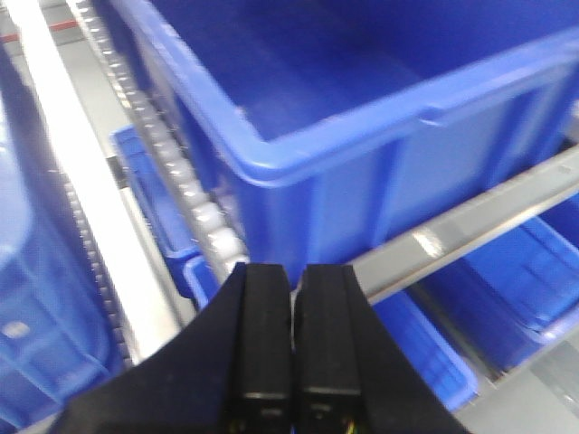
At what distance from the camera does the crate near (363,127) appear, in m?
0.248 m

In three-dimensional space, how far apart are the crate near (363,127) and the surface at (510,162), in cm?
23.6 cm

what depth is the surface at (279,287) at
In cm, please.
10.8 cm

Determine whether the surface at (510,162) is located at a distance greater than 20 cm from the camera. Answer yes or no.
Yes

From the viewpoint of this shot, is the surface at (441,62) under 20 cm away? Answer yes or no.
No

